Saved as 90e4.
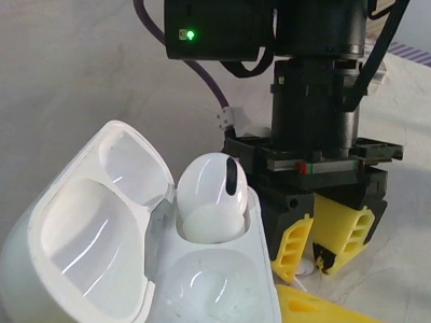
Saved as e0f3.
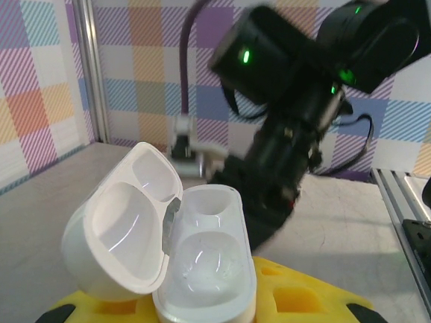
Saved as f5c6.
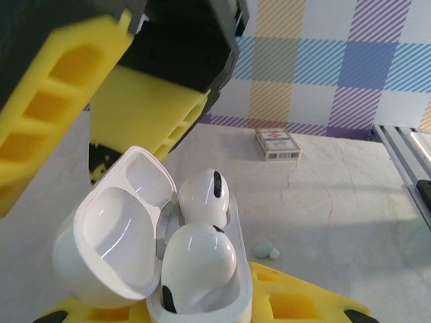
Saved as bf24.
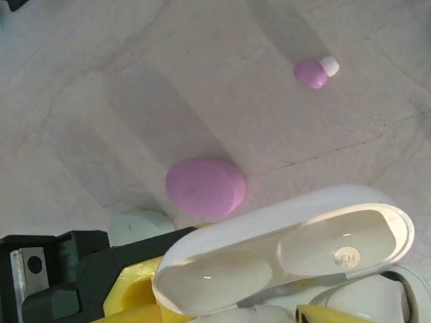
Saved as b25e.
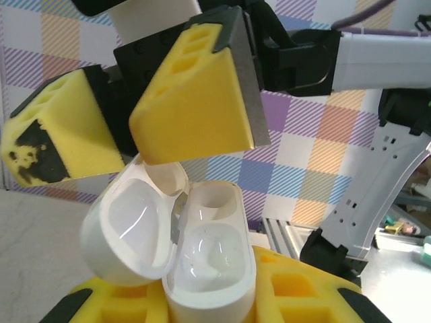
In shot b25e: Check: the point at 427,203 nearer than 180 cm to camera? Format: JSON {"result": true}
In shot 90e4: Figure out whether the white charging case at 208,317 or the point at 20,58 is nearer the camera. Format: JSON {"result": "white charging case at 208,317"}
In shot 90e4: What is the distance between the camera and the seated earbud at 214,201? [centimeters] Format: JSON {"result_cm": 8.0}
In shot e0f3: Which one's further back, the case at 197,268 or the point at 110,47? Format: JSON {"result": "point at 110,47"}
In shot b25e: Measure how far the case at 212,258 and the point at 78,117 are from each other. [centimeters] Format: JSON {"result_cm": 9.5}
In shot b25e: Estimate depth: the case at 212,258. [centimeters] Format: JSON {"result_cm": 6.3}
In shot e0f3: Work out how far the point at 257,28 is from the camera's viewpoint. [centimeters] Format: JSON {"result_cm": 23.0}
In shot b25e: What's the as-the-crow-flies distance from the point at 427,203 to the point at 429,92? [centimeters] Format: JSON {"result_cm": 103.1}
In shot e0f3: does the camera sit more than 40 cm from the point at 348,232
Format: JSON {"result": true}
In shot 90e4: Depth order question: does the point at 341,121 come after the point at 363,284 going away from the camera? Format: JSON {"result": false}
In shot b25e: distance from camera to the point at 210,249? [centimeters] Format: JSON {"result_cm": 6.6}
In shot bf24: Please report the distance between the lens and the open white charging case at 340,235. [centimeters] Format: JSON {"result_cm": 8.6}
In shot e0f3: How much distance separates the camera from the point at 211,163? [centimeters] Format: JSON {"result_cm": 28.9}
